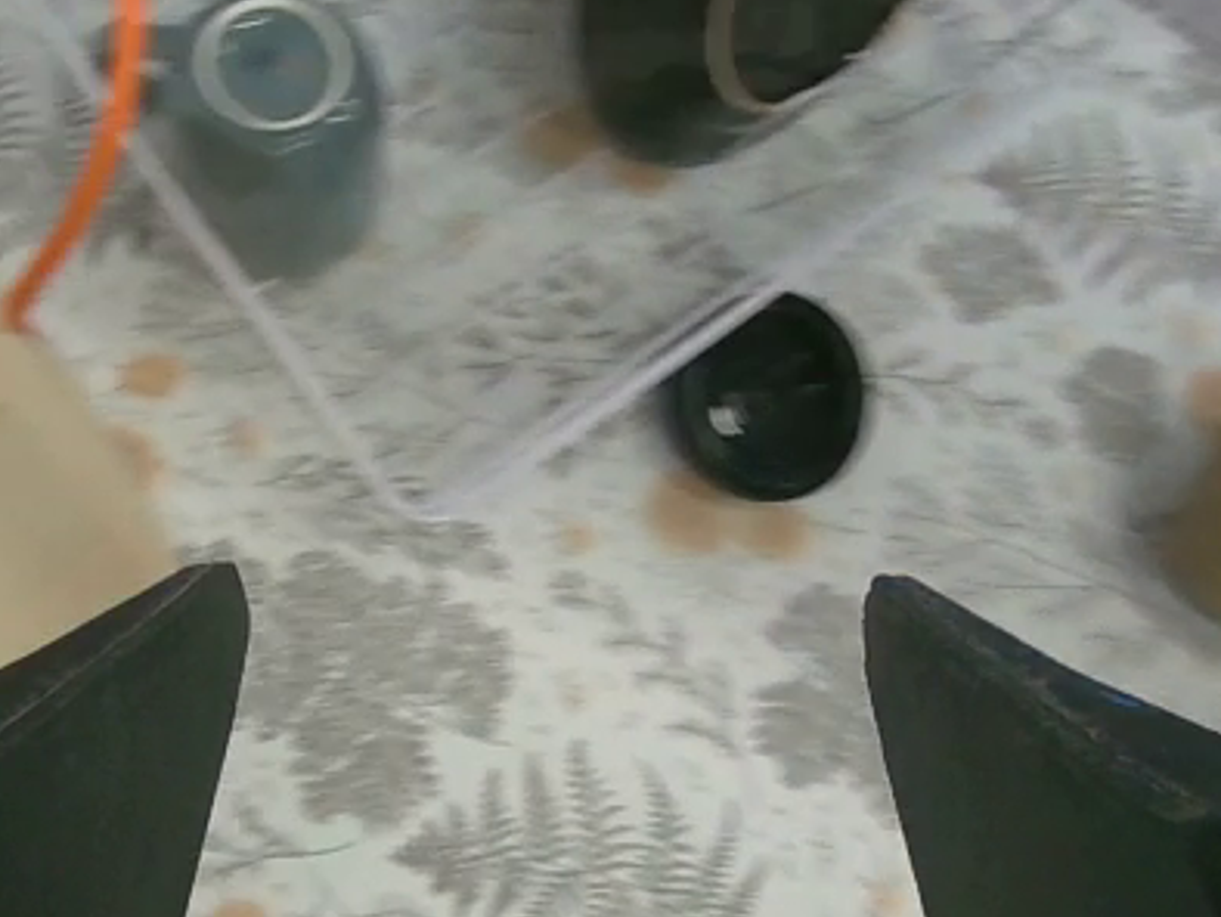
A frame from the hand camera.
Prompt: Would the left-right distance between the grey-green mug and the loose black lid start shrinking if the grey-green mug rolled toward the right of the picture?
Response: Yes.

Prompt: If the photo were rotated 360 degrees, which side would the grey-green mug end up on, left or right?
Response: Left.

